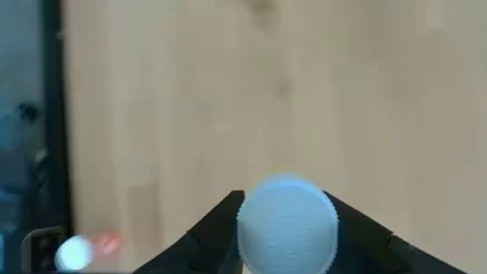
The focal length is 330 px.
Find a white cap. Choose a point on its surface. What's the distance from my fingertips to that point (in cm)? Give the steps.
Where the fingertips would meet: pixel (277, 204), depth ≈ 10.9 cm
White cap: pixel (74, 256), depth ≈ 27.5 cm
Forward = object depth - fingertip depth = 27.5 - 10.9 = 16.6 cm
Right of the fingertips ≈ -15.5 cm
Down from the fingertips ≈ 7.3 cm
Total distance = √(forward² + right² + down²) = √(16.6² + (-15.5)² + 7.3²) = 23.9 cm
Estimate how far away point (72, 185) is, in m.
0.346
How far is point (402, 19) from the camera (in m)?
0.323
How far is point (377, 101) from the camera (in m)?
0.318
